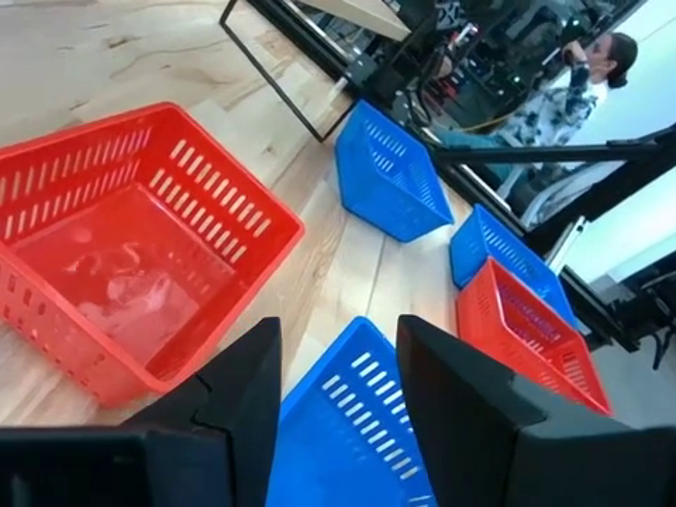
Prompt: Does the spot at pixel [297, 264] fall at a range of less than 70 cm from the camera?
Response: Yes.

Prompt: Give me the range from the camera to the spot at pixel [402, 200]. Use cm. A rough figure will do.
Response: Its depth is about 46 cm.

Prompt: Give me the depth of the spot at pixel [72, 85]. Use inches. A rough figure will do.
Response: It's roughly 12 in from the lens.

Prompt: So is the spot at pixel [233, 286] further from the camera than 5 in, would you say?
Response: Yes.

